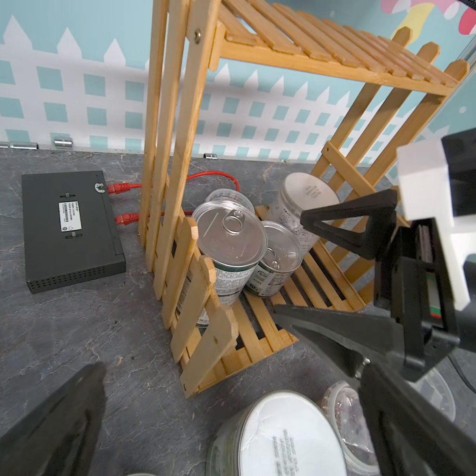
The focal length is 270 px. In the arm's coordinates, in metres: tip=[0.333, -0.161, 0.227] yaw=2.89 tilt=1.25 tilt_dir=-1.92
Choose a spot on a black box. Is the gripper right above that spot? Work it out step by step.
Black box: at (73, 250)
Going straight down, the gripper lands at: (165, 454)
Gap right in the image ~ -0.138 m
Gap up in the image ~ 0.169 m
Image right, in the arm's axes = (cos(yaw), sin(yaw)) = (cos(2.89), sin(2.89)) = (-0.969, 0.249)
Image up, in the arm's axes = (-sin(yaw), cos(yaw)) = (-0.249, -0.969)
Move = gap right * image right + gap up * image up = -0.138 * (-0.969, 0.249) + 0.169 * (-0.249, -0.969) = (0.092, -0.198) m
Target = tip + move = (0.333, -0.161) + (0.092, -0.198) = (0.425, -0.359) m
Length of the move = sqrt(0.092**2 + (-0.198)**2) = 0.218 m
Lined up (within 0.02 m)? 0.218 >= 0.02, so no
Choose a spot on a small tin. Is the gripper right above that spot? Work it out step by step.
Small tin: at (283, 258)
Going straight down, the gripper lands at: (165, 454)
Gap right in the image ~ 0.107 m
Gap up in the image ~ 0.175 m
Image right, in the arm's axes = (cos(yaw), sin(yaw)) = (cos(2.89), sin(2.89)) = (-0.969, 0.249)
Image up, in the arm's axes = (-sin(yaw), cos(yaw)) = (-0.249, -0.969)
Move = gap right * image right + gap up * image up = 0.107 * (-0.969, 0.249) + 0.175 * (-0.249, -0.969) = (-0.147, -0.143) m
Target = tip + move = (0.333, -0.161) + (-0.147, -0.143) = (0.186, -0.304) m
Length of the move = sqrt((-0.147)**2 + (-0.143)**2) = 0.205 m
Lined up (within 0.02 m)? 0.205 >= 0.02, so no
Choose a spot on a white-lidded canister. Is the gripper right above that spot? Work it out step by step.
White-lidded canister: at (304, 190)
Going straight down, the gripper lands at: (165, 454)
Gap right in the image ~ 0.131 m
Gap up in the image ~ 0.259 m
Image right, in the arm's axes = (cos(yaw), sin(yaw)) = (cos(2.89), sin(2.89)) = (-0.969, 0.249)
Image up, in the arm's axes = (-sin(yaw), cos(yaw)) = (-0.249, -0.969)
Move = gap right * image right + gap up * image up = 0.131 * (-0.969, 0.249) + 0.259 * (-0.249, -0.969) = (-0.191, -0.218) m
Target = tip + move = (0.333, -0.161) + (-0.191, -0.218) = (0.142, -0.379) m
Length of the move = sqrt((-0.191)**2 + (-0.218)**2) = 0.290 m
Lined up (within 0.02 m)? 0.290 >= 0.02, so no
